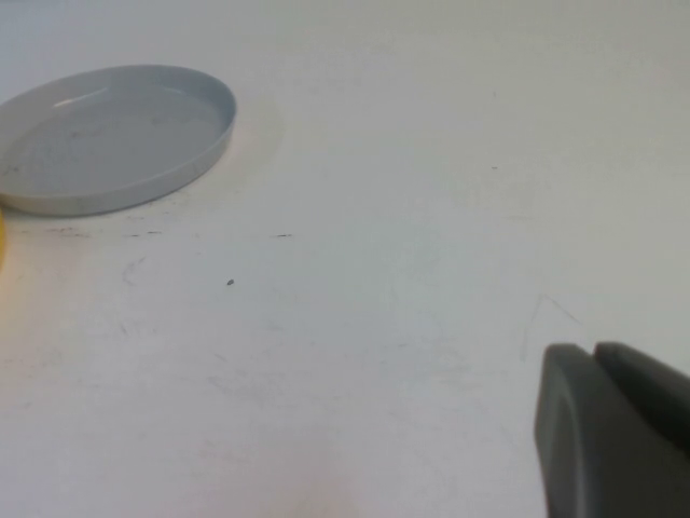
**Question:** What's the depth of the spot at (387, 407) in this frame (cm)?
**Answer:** About 27.2 centimetres

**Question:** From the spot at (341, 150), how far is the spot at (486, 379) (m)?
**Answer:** About 0.196 metres

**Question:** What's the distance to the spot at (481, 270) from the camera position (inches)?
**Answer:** About 13.1 inches

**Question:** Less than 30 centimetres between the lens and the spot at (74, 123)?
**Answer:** No

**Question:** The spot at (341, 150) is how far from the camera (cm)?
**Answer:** About 42.0 centimetres

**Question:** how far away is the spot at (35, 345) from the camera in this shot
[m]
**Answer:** About 0.301 metres

